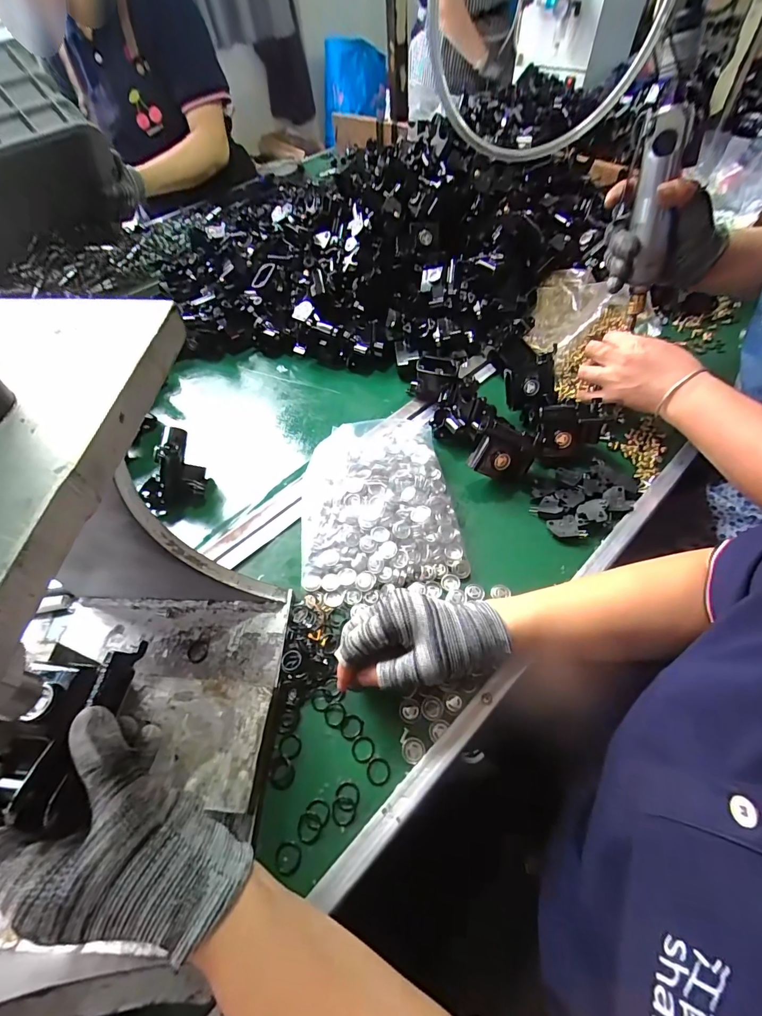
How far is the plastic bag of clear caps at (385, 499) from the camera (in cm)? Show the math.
Opposite edges: (359, 422), (359, 602)
Actual size across the line of sight ≈ 19.4 cm
Size in the image = 602 − 422 = 180 px
Focal length ≈ 420 px
Depth = focal length × actual size ÷ size in the image = 420 × 19.4 ÷ 180 = 45.3 cm
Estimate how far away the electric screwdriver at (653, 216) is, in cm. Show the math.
Opposite edges: (676, 103), (628, 331)
Actual size across the line of sight ≈ 24.3 cm
Size in the image = √((676 − 628)² + (331 − 103)²) = 233 px
Depth = focal length × actual size ÷ size in the image = 420 × 24.3 ÷ 233 = 43.8 cm
